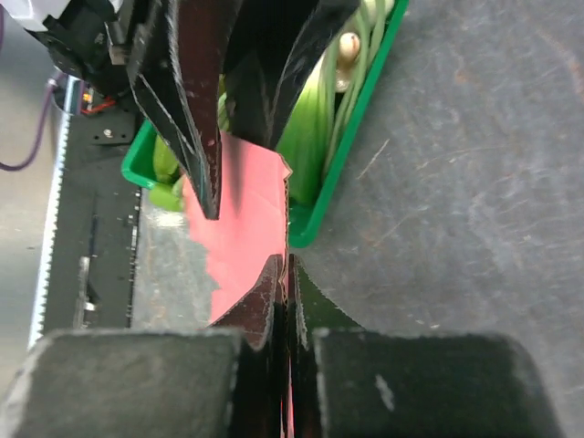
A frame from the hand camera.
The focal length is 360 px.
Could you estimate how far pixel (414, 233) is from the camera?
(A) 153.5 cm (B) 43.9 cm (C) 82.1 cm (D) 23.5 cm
B
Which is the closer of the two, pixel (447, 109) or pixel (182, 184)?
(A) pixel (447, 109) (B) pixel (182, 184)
B
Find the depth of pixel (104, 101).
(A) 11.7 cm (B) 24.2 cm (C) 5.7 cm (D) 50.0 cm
D
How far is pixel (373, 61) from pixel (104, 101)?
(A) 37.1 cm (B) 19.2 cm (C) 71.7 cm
A
